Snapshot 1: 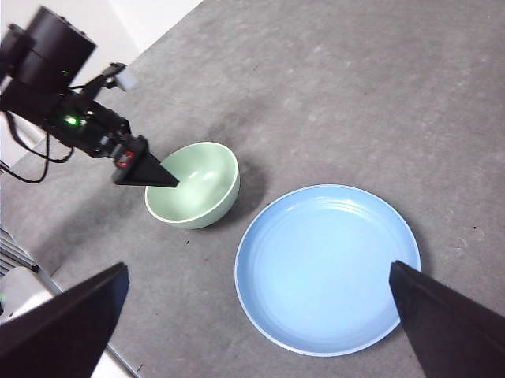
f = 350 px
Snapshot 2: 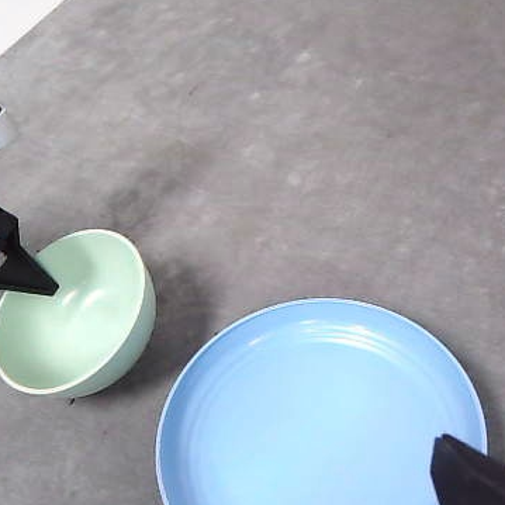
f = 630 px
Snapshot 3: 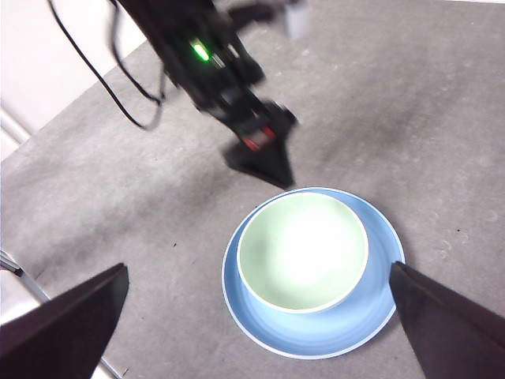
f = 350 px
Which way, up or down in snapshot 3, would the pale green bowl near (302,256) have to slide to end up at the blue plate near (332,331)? down
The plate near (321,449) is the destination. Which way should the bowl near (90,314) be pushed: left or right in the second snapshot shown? right
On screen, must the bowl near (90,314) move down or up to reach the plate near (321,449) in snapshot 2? down
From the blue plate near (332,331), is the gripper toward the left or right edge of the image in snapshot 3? left
